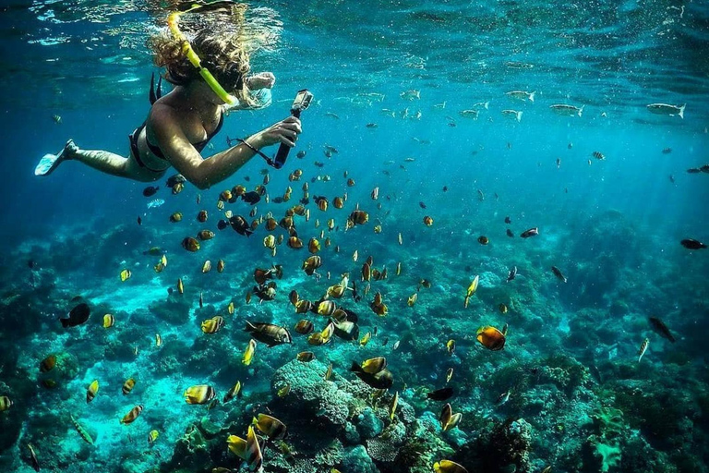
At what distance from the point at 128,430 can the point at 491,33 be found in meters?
20.0

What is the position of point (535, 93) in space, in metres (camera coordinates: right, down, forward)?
(14.48, -11.38, 30.03)

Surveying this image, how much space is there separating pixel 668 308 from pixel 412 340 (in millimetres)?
16769

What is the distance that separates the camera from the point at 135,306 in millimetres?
18188

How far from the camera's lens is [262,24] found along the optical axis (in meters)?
15.0

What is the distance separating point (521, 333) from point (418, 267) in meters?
6.54

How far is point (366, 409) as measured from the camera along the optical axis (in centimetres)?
628

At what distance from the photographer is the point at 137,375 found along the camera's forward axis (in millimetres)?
12945

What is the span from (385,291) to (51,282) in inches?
708

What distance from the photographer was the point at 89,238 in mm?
27438

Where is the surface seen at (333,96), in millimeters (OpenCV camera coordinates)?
(-2120, -14273, 38406)

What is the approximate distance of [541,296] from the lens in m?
20.1

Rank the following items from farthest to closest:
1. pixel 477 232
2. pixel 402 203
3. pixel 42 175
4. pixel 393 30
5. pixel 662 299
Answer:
pixel 402 203
pixel 477 232
pixel 662 299
pixel 393 30
pixel 42 175

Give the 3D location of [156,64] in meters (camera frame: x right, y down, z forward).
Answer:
(-2.00, -1.74, 3.80)

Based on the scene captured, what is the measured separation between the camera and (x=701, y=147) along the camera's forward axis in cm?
6019

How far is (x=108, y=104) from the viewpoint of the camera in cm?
4203

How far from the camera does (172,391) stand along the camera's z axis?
40.5ft

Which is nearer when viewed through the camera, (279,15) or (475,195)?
(279,15)

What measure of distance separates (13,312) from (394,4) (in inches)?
727

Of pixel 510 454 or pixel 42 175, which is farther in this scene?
pixel 42 175

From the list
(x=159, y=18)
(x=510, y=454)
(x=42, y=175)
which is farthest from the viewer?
(x=159, y=18)

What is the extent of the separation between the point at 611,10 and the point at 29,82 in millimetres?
34241

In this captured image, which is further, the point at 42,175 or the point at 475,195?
the point at 475,195
